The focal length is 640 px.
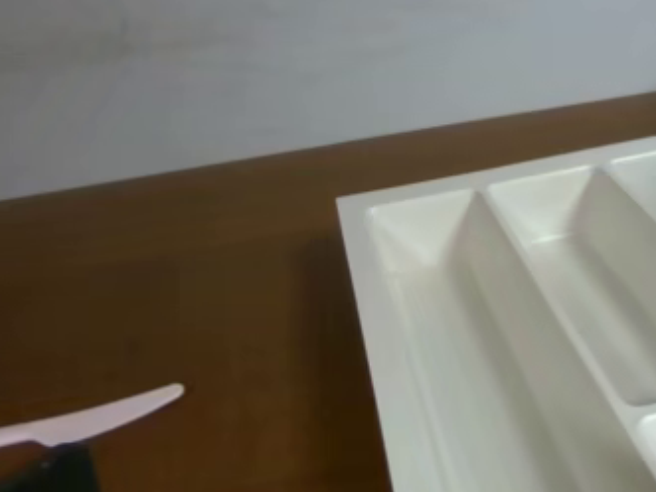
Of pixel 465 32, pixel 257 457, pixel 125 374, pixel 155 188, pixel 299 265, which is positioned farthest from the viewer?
pixel 155 188

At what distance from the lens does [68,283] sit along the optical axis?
19.63 inches

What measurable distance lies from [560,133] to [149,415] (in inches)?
16.33

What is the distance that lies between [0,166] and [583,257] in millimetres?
535

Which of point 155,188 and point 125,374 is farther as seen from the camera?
point 155,188

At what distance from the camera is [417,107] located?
611 millimetres

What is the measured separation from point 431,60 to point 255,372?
35.2cm

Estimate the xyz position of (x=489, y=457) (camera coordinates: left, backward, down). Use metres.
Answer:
(-0.075, -0.292, 0.099)

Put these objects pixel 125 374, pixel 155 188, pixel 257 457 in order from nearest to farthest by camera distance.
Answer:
pixel 257 457, pixel 125 374, pixel 155 188

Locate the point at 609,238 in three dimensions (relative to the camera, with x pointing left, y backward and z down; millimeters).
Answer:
(-177, -385, -5)

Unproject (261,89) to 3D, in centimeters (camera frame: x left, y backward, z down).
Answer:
(5.9, -60.3, -14.4)

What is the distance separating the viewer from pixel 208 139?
0.63 meters

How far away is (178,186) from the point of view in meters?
0.61

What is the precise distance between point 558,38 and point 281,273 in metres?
0.35

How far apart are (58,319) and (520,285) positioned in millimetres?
312

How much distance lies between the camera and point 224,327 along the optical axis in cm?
41.7

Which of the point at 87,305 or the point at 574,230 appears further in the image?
the point at 87,305

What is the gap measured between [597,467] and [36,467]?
9.13 inches

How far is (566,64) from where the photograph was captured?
1.930 ft

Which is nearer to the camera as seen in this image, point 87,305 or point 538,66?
point 87,305

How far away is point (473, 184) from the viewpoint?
16.14 inches

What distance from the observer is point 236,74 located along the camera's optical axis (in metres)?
0.60

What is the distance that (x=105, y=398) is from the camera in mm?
382
